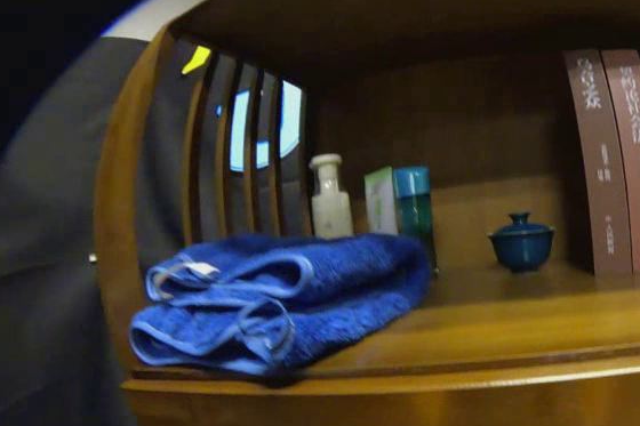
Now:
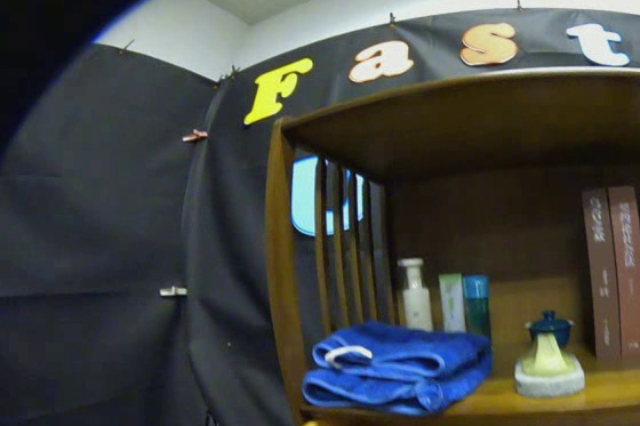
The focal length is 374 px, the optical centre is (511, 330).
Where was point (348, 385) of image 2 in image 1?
[173, 326]
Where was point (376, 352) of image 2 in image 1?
[225, 268]
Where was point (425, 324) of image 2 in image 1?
[335, 236]
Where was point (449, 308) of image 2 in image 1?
[376, 216]
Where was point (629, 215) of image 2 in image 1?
[633, 80]
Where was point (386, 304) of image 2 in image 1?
[302, 227]
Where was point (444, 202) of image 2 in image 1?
[380, 97]
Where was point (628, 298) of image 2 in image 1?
out of view
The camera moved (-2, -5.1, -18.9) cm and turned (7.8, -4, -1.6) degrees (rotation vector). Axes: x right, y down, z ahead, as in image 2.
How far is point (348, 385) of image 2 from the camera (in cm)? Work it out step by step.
In image 1: (173, 326)
Lens distortion: too large to triangulate
Estimated depth ≈ 35.5 cm
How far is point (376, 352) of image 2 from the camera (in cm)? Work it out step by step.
In image 1: (225, 268)
Lens distortion: too large to triangulate
Estimated depth ≈ 40.4 cm
